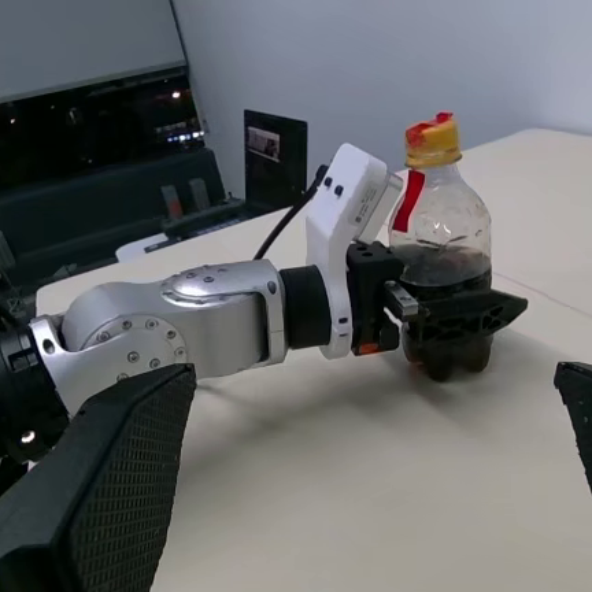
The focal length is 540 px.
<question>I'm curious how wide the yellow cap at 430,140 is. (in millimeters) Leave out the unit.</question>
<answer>29</answer>
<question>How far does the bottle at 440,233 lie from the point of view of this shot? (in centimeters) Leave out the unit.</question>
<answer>31.7</answer>
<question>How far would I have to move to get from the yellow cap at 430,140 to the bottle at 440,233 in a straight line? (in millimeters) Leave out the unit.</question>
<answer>53</answer>
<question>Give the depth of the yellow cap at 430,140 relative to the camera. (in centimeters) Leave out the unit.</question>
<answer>29.7</answer>
